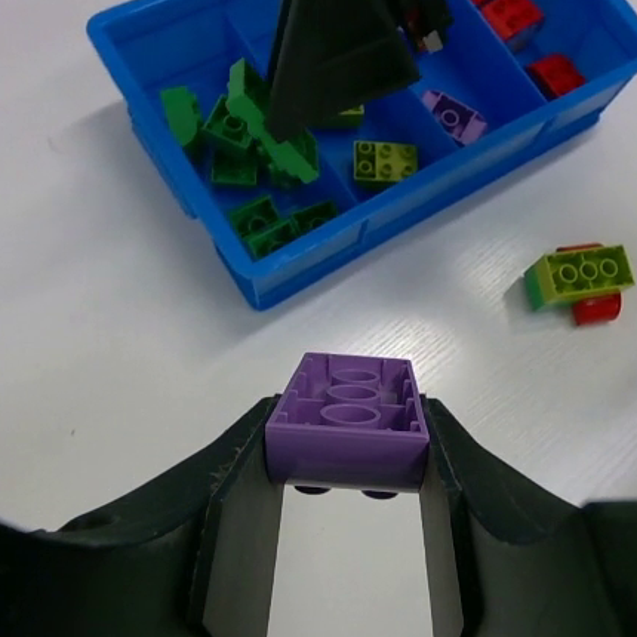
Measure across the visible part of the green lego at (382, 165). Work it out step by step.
Real size ≈ 4.6 cm
Edge pixels: (354, 165), (417, 165)
Size in the image = 417 - 354 = 63 px
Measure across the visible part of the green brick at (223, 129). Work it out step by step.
Real size ≈ 3.8 cm
Edge pixels: (211, 112), (242, 156)
Size in the image = √((242 - 211)² + (156 - 112)²) = 54 px
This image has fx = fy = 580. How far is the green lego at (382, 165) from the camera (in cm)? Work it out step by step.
Depth = focal length · real size / size in the image = 580 · 4.6 / 63 = 42.3 cm
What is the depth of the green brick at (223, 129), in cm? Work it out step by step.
Depth = focal length · real size / size in the image = 580 · 3.8 / 54 = 40.8 cm
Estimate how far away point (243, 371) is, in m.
0.39
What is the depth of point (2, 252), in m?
0.39
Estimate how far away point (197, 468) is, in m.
0.10
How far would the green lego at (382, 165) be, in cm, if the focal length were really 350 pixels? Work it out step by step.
Depth = focal length · real size / size in the image = 350 · 4.6 / 63 = 25.6 cm
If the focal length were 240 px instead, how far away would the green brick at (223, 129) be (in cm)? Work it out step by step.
Depth = focal length · real size / size in the image = 240 · 3.8 / 54 = 16.9 cm
